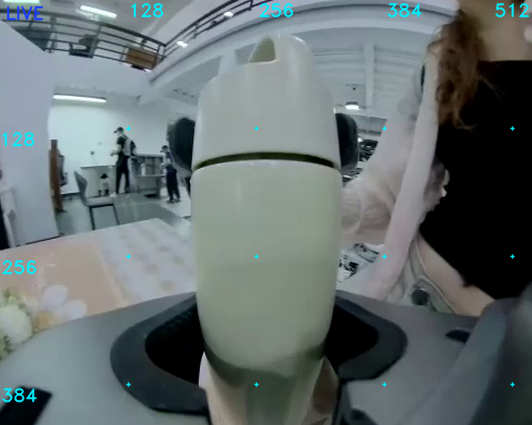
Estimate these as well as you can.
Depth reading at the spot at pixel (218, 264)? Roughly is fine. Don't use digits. one hundred six millimetres
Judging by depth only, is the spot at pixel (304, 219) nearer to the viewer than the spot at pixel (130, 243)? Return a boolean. true
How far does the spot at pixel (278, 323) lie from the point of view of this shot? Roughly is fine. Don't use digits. one hundred five millimetres
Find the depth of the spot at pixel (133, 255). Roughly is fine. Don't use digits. three hundred sixty-one millimetres
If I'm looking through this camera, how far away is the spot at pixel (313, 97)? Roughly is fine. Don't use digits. ninety-nine millimetres
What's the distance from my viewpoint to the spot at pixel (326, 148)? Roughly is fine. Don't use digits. one hundred one millimetres
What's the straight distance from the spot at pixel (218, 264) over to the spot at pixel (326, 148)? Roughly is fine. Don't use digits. one hundred five millimetres
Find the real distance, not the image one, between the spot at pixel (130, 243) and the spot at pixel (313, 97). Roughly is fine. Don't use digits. five hundred sixty-eight millimetres
